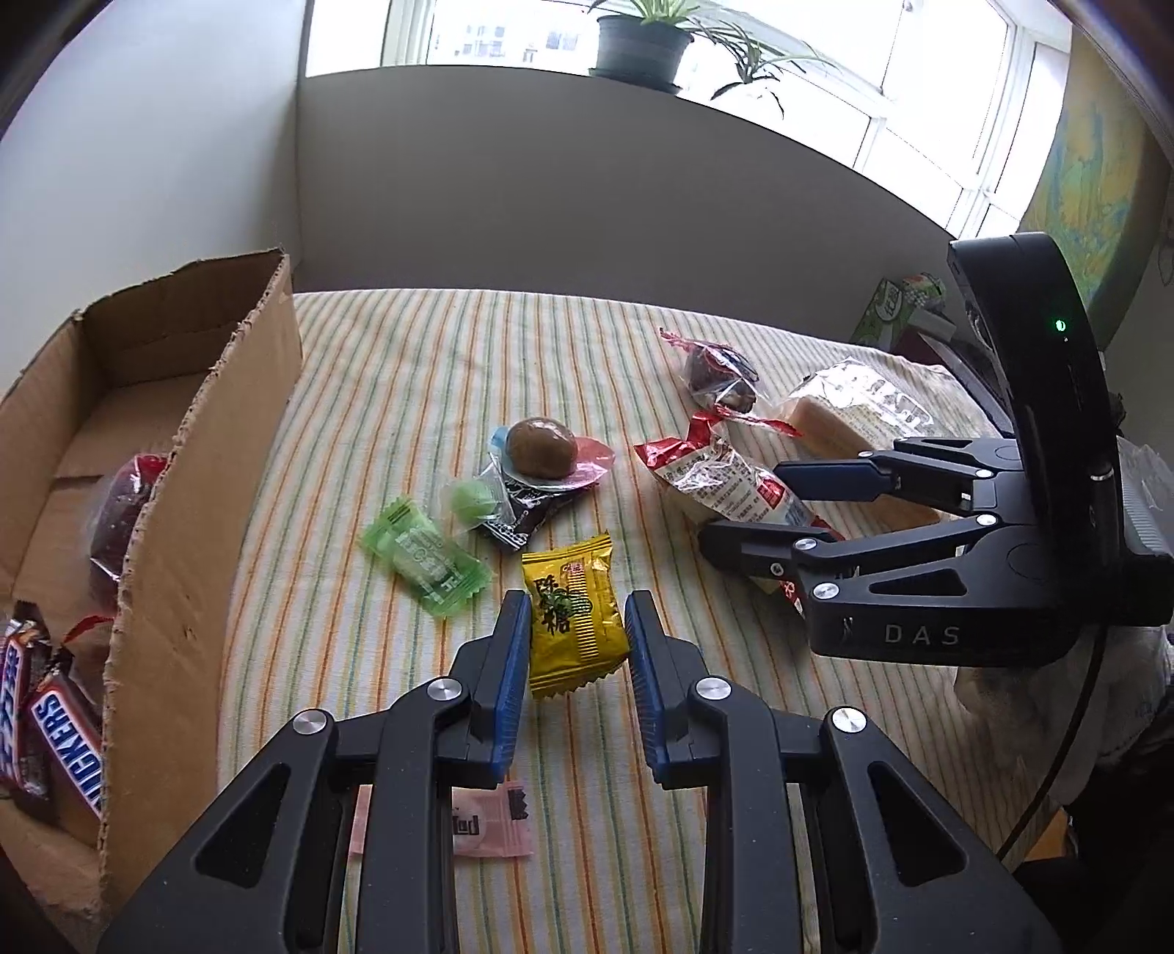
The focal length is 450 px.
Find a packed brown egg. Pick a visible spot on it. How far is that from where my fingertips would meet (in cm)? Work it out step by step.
Where the fingertips would meet: at (578, 605), depth: about 13.1 cm
Packed brown egg: at (544, 448), depth: about 16.5 cm
Forward = object depth - fingertip depth = 16.5 - 13.1 = 3.4 cm
Right of the fingertips: about -1.2 cm
Down from the fingertips: about -4.9 cm
Distance = sqrt(forward^2 + right^2 + down^2) = sqrt(3.4^2 + (-1.2)^2 + (-4.9)^2) = 6.1 cm
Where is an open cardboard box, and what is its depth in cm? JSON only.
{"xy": [206, 470], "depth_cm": 9.6}
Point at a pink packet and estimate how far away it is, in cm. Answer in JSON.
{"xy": [492, 819], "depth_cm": 9.3}
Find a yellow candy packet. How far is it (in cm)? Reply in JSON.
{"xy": [577, 632], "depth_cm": 11.2}
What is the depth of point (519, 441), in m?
0.17
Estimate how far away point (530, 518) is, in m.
0.16
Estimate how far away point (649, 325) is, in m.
0.28
